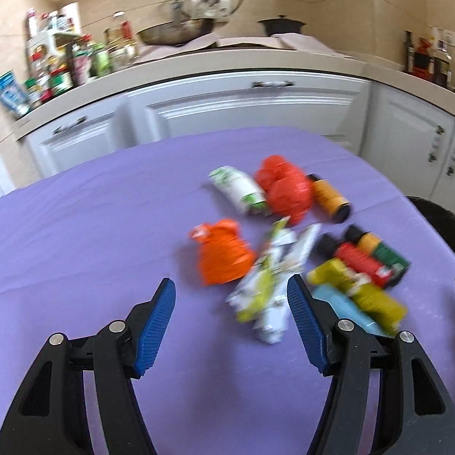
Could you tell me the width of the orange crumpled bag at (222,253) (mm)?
The orange crumpled bag at (222,253): about 39 millimeters.
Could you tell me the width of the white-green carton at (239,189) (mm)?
The white-green carton at (239,189): about 35 millimeters.
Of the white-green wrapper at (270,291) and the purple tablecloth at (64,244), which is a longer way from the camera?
The purple tablecloth is the more distant one.
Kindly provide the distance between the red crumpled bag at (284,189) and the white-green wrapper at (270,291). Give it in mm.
Straight line: 96 millimeters.
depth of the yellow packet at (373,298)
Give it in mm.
Somewhere near 122 millimeters.
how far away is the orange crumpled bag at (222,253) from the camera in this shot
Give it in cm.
Close to 15.1 centimeters.
